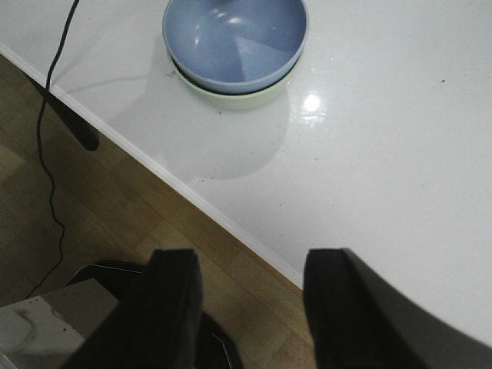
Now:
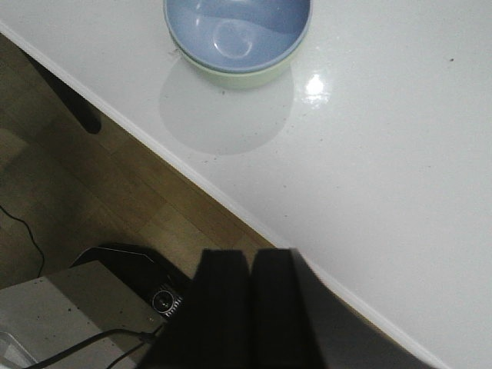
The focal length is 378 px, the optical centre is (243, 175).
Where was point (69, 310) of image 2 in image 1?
[64, 329]
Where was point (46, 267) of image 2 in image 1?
[42, 285]
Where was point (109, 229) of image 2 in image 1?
[106, 247]
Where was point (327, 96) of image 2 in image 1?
[322, 116]
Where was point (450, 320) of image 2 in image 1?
hidden
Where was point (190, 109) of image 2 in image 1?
[187, 129]
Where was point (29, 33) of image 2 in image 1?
[29, 54]
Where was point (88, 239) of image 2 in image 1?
[85, 257]
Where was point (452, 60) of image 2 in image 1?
[444, 81]
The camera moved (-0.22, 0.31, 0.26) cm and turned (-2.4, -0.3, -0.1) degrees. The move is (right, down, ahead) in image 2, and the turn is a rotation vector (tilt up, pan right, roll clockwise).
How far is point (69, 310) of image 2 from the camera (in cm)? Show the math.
Match in image 1: (64, 329)
Lens distortion: small
Without the rotation = (64, 329) rotated by (2.4, 0.3, 0.1) degrees = (69, 310)
Parallax in x = 69 - 69 = 0 px, too small to triangulate
Depth: about 66.6 cm
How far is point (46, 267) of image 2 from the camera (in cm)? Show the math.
Match in image 1: (42, 285)
Lens distortion: small
Without the rotation = (42, 285) rotated by (2.4, 0.3, 0.1) degrees = (47, 267)
Parallax in x = 47 - 46 = 1 px, too small to triangulate
Depth: about 112.0 cm
